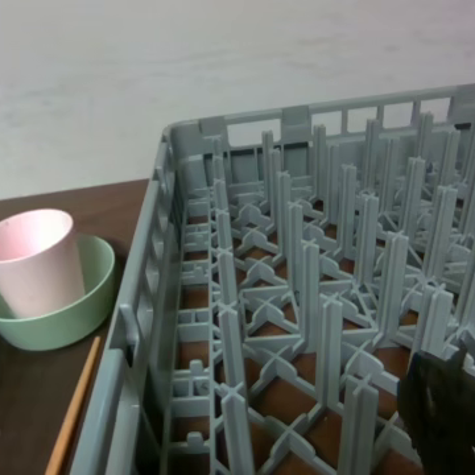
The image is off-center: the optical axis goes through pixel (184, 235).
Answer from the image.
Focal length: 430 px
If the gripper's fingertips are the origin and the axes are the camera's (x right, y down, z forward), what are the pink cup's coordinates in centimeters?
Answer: (-10.1, -1.1, 21.2)
